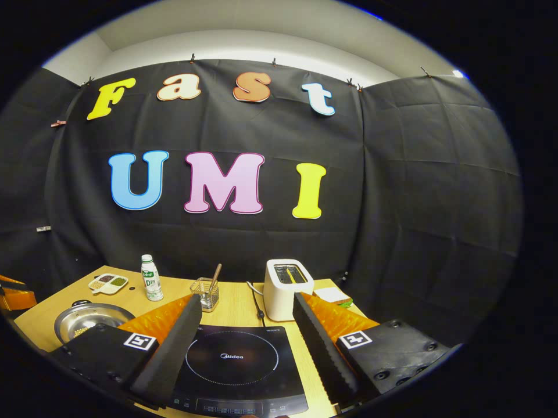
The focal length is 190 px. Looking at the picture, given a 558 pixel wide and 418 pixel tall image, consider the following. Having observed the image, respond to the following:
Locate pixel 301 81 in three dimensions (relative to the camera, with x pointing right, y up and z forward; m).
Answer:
(0.201, 0.946, 0.945)

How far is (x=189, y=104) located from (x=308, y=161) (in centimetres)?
72.5

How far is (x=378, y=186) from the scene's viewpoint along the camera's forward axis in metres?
0.980

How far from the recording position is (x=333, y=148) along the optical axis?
39.21 inches

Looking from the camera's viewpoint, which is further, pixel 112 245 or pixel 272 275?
pixel 112 245

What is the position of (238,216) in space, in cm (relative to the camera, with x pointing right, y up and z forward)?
(-19.2, -3.9, 87.2)

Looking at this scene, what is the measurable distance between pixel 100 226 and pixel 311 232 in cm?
114.8

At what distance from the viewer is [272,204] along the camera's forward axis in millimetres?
914

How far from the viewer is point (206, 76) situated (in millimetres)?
749

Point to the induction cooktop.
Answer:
[231,357]

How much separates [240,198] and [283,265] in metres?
0.416

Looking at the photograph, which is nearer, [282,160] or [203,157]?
[203,157]

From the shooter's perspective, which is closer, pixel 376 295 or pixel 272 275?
pixel 272 275

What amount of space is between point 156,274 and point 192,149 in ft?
2.154

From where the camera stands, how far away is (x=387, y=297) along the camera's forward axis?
31.73 inches

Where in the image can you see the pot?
(88, 320)

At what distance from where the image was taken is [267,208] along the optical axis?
0.908 metres

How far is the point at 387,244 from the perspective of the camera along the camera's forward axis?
0.889 m

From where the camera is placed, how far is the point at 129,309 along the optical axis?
0.383 metres
